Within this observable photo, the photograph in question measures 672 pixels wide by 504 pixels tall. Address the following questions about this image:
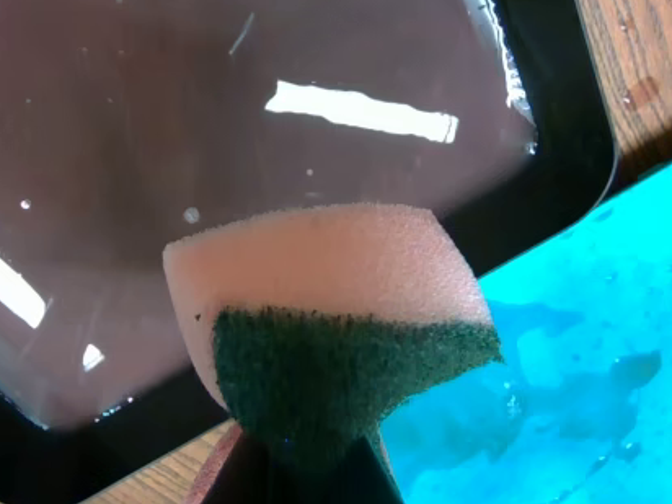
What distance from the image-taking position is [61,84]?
17.7 centimetres

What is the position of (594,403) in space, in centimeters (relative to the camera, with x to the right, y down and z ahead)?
(14.5, 8.5, 30.9)

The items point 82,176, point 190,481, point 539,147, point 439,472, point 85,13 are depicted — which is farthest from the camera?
point 439,472

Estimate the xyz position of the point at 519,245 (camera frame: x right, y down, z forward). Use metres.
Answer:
(0.070, -0.003, 0.207)

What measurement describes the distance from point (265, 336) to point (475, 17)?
171 millimetres

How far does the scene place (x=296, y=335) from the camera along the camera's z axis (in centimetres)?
7.8

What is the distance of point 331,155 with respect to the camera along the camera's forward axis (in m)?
0.21

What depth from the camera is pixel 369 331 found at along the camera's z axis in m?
0.08

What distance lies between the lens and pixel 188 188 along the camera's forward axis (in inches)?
8.01

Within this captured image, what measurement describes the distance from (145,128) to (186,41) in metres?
0.04

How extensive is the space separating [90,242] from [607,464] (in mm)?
322

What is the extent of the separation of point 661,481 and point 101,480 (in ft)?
1.12

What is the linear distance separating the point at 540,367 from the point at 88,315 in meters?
0.23

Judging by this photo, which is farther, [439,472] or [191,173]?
[439,472]

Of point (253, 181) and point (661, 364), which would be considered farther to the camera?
point (661, 364)

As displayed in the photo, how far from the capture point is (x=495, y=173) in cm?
23.0

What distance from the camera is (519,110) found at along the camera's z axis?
22.0 cm

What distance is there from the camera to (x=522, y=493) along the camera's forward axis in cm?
33.0

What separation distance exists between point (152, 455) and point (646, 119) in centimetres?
25.5

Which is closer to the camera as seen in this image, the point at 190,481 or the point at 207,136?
the point at 207,136

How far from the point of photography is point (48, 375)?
0.733 ft

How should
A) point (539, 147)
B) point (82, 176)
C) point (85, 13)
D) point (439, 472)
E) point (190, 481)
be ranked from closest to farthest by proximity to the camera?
point (85, 13)
point (82, 176)
point (539, 147)
point (190, 481)
point (439, 472)

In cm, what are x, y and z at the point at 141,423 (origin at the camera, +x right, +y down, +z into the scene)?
(-8.5, 7.4, 22.5)
